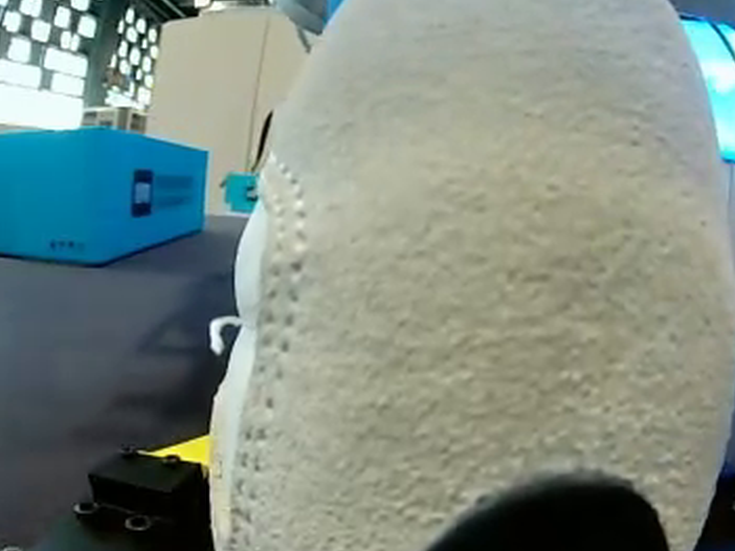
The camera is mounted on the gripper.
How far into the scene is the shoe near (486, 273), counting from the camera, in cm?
~4.5 cm
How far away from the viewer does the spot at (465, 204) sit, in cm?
~4.5 cm
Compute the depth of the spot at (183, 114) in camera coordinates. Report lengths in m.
~2.408 m
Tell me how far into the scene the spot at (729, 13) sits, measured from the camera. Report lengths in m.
~0.319 m
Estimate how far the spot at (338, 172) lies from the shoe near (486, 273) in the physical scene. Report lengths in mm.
~21 mm
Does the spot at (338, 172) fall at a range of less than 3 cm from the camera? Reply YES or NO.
NO
